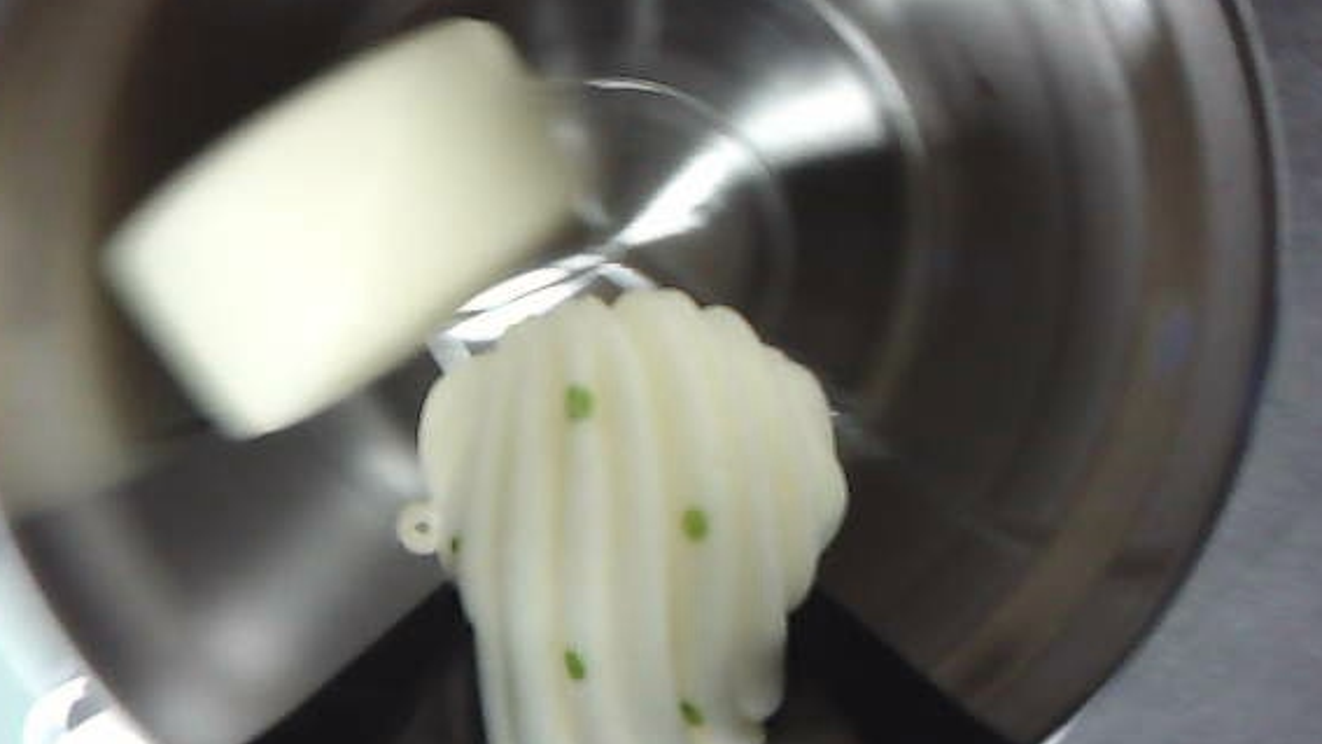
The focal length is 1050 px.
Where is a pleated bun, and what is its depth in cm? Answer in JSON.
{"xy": [637, 579], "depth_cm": 10.1}
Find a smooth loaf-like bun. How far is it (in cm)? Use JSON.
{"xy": [334, 229], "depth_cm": 13.7}
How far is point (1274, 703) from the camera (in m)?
0.28
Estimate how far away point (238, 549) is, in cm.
16.4
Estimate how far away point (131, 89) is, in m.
0.15
